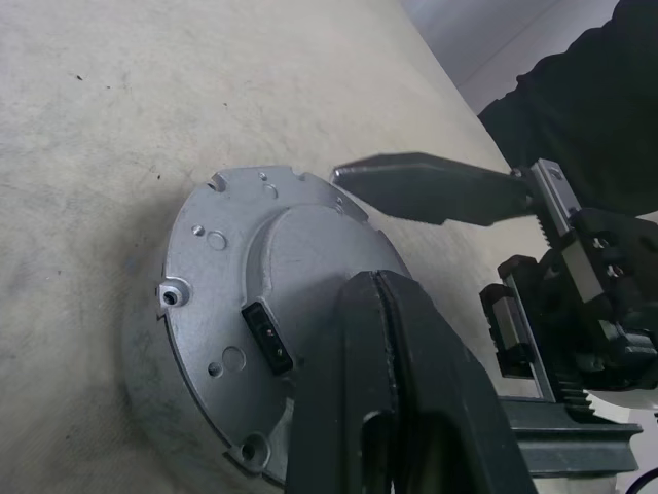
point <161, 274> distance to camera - 3 inches.
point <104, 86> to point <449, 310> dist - 7 inches.
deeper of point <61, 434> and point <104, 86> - Point <104, 86>.
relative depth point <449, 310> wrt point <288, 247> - 4 inches.
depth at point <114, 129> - 5 inches.
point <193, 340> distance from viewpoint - 3 inches.
